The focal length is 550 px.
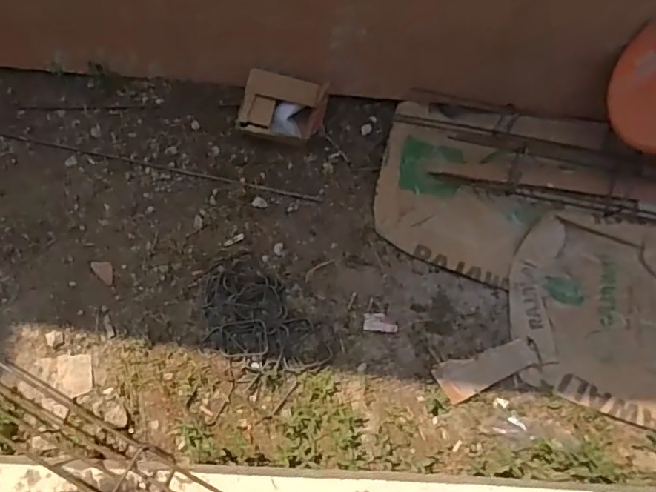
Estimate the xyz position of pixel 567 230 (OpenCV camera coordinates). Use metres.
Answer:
(0.490, -0.028, 1.272)

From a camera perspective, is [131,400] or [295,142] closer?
[131,400]

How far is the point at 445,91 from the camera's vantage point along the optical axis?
4.415ft

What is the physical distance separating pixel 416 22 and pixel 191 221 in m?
0.66

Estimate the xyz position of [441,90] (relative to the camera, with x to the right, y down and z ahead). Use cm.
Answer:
(24.6, -35.4, 134.6)

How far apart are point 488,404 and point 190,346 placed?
2.045ft

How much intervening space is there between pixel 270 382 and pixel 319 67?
688 mm

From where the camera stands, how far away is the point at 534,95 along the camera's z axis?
1.32m

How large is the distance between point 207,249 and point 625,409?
0.89 meters

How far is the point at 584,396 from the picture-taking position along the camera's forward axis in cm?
117.0

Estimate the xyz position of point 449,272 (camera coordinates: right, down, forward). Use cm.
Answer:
(25.3, 6.0, 126.0)

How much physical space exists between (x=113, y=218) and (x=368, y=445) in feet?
2.43

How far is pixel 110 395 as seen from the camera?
109.0 centimetres

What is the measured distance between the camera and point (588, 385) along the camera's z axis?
3.868 ft

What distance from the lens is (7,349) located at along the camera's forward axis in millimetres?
1087

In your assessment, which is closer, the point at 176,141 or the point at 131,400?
the point at 131,400

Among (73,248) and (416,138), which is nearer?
(73,248)

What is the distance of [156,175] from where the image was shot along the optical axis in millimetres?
1242

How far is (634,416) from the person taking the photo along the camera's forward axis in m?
1.15

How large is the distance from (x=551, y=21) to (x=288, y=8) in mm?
540

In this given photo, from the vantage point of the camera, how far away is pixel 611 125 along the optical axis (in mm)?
1266
